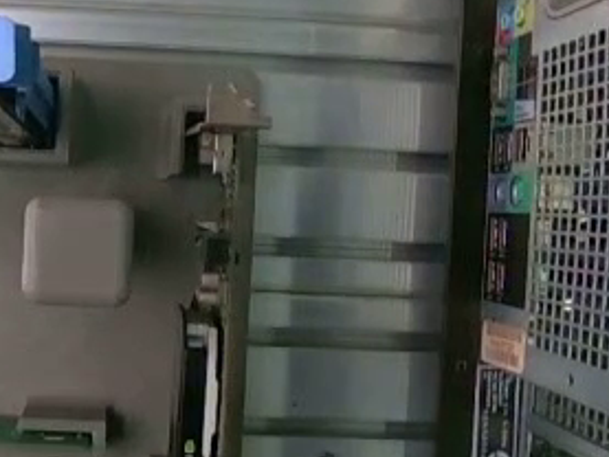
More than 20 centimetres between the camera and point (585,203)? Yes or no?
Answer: yes
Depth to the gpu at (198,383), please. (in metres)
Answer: 0.30 metres
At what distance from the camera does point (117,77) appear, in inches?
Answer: 14 inches
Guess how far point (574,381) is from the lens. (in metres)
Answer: 0.31 metres
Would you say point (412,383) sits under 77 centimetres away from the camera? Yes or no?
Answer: yes
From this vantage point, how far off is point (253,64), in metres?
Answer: 0.38 metres
